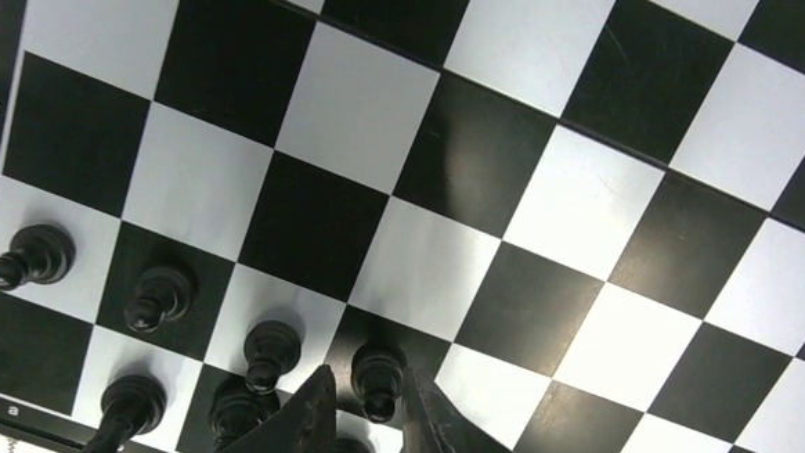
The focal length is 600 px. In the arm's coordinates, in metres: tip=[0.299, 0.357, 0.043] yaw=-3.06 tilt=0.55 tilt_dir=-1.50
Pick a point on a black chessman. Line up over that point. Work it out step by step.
Black chessman: pixel (36, 261)
Where the gripper would land: (370, 353)
Error right in the image: about -0.082 m
Error up in the image: about 0.029 m
Image right, in the arm's axes = (cos(yaw), sin(yaw)) = (cos(-3.06), sin(-3.06)) = (-0.997, -0.082)
Image up, in the arm's axes = (-sin(yaw), cos(yaw)) = (0.082, -0.997)
Move = error right * image right + error up * image up = -0.082 * (-0.997, -0.082) + 0.029 * (0.082, -0.997) = (0.084, -0.022) m
Goal = tip + move = (0.299, 0.357) + (0.084, -0.022) = (0.383, 0.335) m
Distance to move = sqrt(0.084^2 + (-0.022)^2) = 0.087 m
Lined up to begin with (within 0.02 m)? 0.087 >= 0.02, so no
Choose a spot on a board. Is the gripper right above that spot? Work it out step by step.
Board: pixel (573, 175)
Where the gripper would land: (370, 353)
Error right in the image: about 0.052 m
Error up in the image: about 0.048 m
Image right, in the arm's axes = (cos(yaw), sin(yaw)) = (cos(-3.06), sin(-3.06)) = (-0.997, -0.082)
Image up, in the arm's axes = (-sin(yaw), cos(yaw)) = (0.082, -0.997)
Move = error right * image right + error up * image up = 0.052 * (-0.997, -0.082) + 0.048 * (0.082, -0.997) = (-0.048, -0.052) m
Goal = tip + move = (0.299, 0.357) + (-0.048, -0.052) = (0.251, 0.305) m
Distance to move = sqrt((-0.048)^2 + (-0.052)^2) = 0.071 m
Lined up (within 0.02 m)? 0.071 >= 0.02, so no
